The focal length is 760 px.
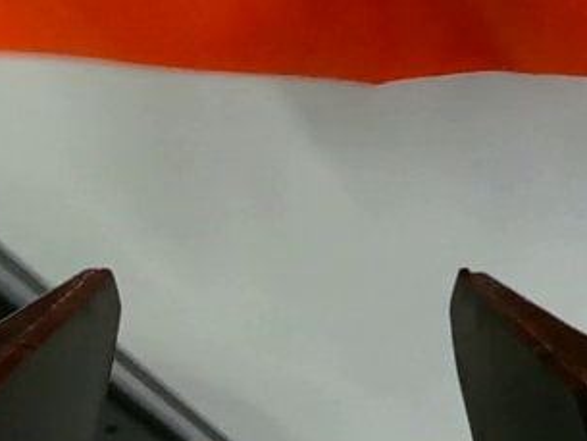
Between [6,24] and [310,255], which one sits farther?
[310,255]

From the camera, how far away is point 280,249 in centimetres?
26.5

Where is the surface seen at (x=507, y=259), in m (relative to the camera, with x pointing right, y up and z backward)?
(0.074, -0.013, -0.265)

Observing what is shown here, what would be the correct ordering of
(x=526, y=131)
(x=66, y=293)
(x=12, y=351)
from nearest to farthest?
(x=12, y=351) → (x=66, y=293) → (x=526, y=131)

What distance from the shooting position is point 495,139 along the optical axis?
0.225m

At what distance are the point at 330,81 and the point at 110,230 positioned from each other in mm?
99

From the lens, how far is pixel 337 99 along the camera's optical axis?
0.215 m

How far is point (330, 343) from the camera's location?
30.8 cm

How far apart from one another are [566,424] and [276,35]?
135 millimetres

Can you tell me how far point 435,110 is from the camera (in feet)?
0.713

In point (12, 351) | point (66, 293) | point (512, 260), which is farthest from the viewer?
point (512, 260)

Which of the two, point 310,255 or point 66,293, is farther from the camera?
point 310,255

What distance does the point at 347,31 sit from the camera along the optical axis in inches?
7.71

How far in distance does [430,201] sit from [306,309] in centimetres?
7.2

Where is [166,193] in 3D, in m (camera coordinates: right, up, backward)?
(-0.041, 0.009, -0.246)

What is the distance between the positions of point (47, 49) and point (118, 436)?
211mm

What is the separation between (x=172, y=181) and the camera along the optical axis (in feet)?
0.795

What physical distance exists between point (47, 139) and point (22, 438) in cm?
14.8

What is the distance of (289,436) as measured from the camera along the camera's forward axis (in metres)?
0.367

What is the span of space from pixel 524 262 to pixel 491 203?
0.034 metres

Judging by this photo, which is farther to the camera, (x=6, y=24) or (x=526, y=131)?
(x=526, y=131)

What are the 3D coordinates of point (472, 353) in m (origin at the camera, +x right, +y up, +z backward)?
(0.031, -0.023, -0.135)

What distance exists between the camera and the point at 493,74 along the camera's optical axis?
20.7cm
